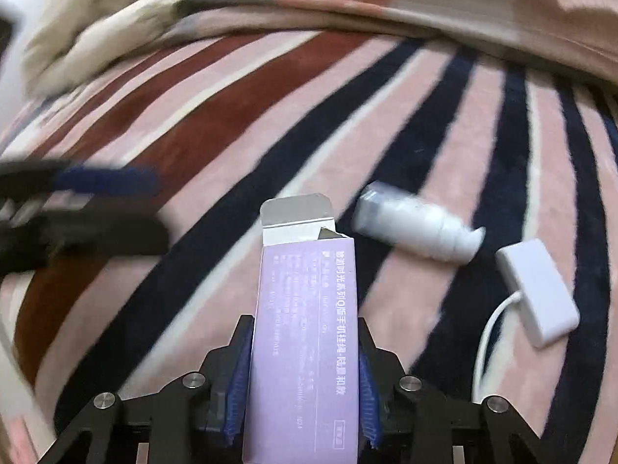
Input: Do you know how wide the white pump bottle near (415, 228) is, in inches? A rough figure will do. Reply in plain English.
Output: Close to 1 inch.
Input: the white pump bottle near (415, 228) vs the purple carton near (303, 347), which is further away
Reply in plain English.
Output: The white pump bottle lies farther out.
